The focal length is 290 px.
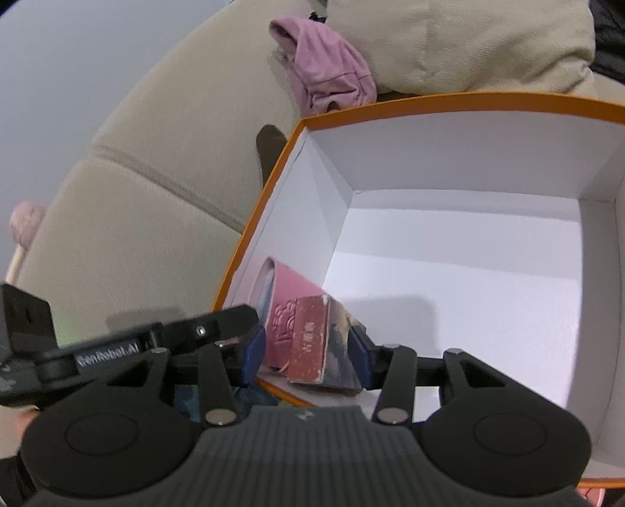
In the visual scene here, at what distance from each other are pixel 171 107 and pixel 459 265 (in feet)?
1.317

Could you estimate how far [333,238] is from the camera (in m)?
0.306

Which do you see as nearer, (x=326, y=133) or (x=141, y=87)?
(x=326, y=133)

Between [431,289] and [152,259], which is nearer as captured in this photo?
[431,289]

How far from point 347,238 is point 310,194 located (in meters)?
0.069

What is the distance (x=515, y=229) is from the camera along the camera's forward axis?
209 millimetres

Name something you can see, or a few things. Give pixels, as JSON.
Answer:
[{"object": "dark red book-like box", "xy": [309, 343]}]

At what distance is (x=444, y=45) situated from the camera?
258 millimetres

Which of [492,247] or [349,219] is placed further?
[349,219]

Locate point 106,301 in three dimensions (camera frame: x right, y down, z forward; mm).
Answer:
(-238, 47, 286)

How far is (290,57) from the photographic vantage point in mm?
384

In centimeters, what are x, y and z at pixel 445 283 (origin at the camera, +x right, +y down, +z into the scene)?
(11.8, 1.9, 23.1)

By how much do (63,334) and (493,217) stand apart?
48.5 cm

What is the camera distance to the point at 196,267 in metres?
0.346

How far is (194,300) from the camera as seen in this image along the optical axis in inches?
13.40

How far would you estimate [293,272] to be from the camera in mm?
213

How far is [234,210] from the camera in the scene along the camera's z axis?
380mm

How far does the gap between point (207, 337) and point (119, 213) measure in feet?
0.831
